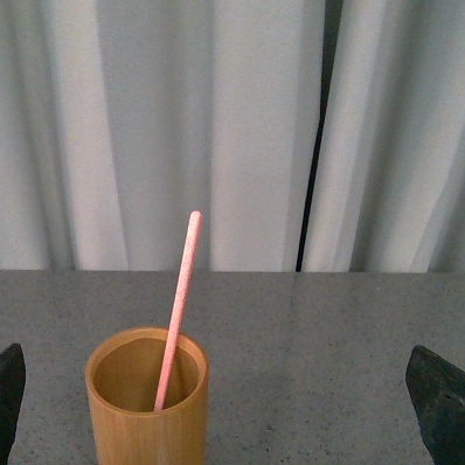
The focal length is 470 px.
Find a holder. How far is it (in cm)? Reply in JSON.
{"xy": [146, 427], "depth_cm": 27.8}
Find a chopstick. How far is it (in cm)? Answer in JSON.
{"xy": [179, 306], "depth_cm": 32.4}
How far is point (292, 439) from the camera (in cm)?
40.5
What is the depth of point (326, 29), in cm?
53.1
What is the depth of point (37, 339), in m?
0.532
